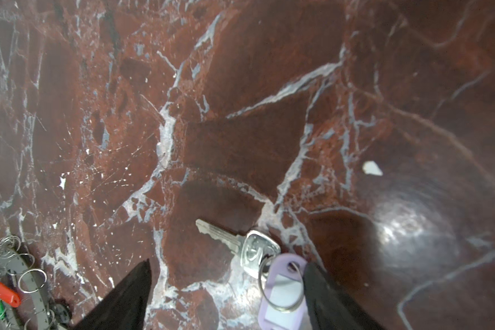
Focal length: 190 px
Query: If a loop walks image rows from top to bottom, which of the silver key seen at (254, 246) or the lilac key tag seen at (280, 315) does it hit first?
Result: the silver key
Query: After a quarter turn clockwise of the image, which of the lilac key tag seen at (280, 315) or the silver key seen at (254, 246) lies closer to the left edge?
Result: the lilac key tag
